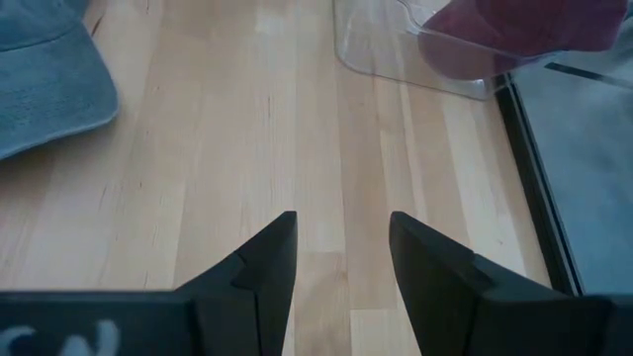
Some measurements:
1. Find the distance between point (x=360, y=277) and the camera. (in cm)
About 28.1 cm from the camera.
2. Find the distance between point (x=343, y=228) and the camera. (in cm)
About 29.4 cm from the camera.
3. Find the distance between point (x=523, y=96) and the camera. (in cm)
About 42.9 cm from the camera.
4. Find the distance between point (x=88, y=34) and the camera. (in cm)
About 28.0 cm from the camera.
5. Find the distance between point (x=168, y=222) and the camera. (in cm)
About 25.0 cm from the camera.
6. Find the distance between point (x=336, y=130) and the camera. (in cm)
About 33.4 cm from the camera.
